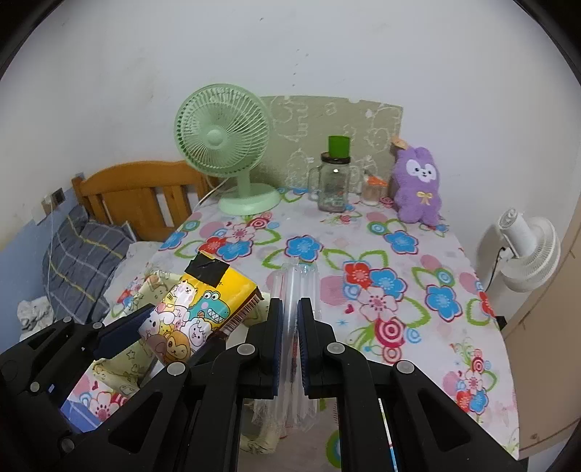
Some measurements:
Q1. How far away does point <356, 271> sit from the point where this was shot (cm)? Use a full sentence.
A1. The estimated depth of point <356, 271> from the camera is 39 centimetres.

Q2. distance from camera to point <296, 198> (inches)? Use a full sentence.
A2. Point <296, 198> sits 24 inches from the camera.

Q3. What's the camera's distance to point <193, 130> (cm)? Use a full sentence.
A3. The range from the camera to point <193, 130> is 39 centimetres.

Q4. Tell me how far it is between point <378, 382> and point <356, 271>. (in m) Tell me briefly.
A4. Straight-line distance, point <378, 382> to point <356, 271>: 0.33 metres.

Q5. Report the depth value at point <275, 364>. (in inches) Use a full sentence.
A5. Point <275, 364> lies at roughly 3 inches from the camera.

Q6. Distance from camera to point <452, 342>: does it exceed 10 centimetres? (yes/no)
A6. yes

